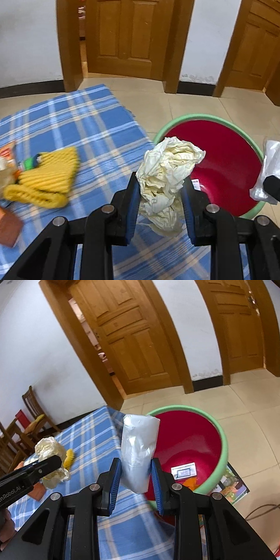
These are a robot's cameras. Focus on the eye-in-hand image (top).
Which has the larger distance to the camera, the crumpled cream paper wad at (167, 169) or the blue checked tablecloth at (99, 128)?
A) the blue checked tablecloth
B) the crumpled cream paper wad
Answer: A) the blue checked tablecloth
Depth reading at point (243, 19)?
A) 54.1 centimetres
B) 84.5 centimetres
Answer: B) 84.5 centimetres
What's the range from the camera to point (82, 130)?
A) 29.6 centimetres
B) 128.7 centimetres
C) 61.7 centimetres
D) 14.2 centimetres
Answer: A) 29.6 centimetres
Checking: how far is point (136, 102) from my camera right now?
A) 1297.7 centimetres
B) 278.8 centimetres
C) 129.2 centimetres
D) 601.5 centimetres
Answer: C) 129.2 centimetres
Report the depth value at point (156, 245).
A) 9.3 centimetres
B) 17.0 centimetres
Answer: B) 17.0 centimetres
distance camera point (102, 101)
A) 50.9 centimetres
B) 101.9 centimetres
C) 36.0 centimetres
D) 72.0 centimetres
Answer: C) 36.0 centimetres
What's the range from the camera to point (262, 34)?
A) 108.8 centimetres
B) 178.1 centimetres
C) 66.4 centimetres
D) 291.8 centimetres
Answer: A) 108.8 centimetres
